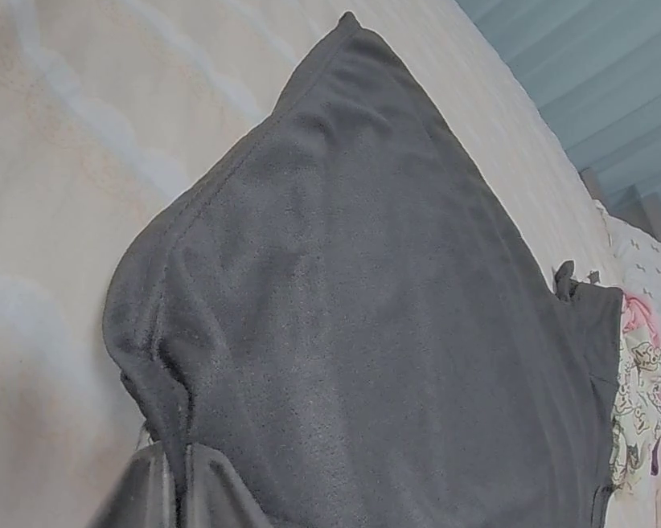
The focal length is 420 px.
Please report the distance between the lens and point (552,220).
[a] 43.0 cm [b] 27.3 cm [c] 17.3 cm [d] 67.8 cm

d

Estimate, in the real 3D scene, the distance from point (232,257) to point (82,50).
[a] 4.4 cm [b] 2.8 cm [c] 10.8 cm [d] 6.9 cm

c

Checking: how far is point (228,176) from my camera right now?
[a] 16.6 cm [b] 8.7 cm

a

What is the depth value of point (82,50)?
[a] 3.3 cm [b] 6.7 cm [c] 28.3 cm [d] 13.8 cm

d

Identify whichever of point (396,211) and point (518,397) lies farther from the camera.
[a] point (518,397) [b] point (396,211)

a

